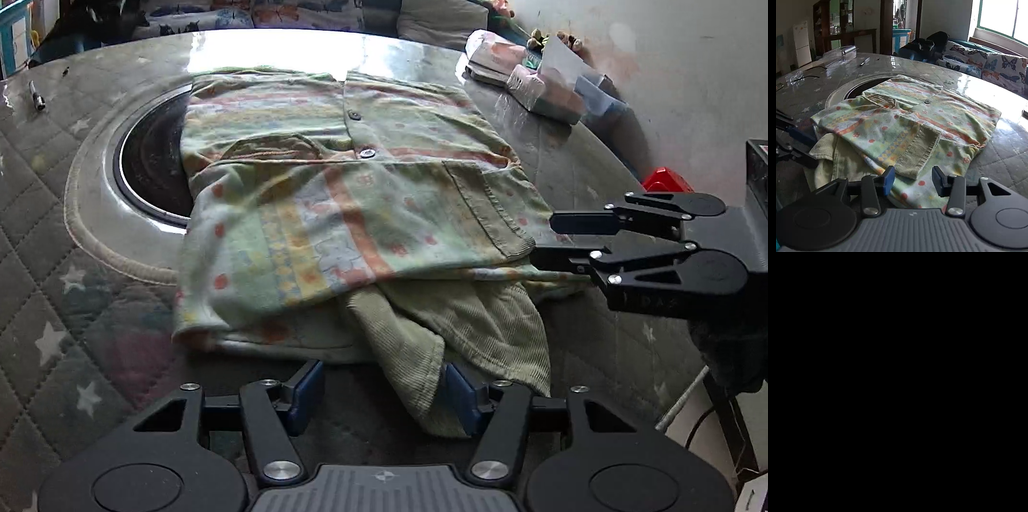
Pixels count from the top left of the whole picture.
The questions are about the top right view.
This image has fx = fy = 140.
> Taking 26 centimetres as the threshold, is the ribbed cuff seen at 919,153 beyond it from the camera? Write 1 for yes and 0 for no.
0
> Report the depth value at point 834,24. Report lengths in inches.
Maybe 131.8 inches.
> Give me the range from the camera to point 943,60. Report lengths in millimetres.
1611 millimetres from the camera.
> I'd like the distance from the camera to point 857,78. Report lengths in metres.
The depth is 0.452 metres.
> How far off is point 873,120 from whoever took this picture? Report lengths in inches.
9.8 inches or so.
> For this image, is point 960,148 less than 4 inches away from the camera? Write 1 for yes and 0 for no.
0
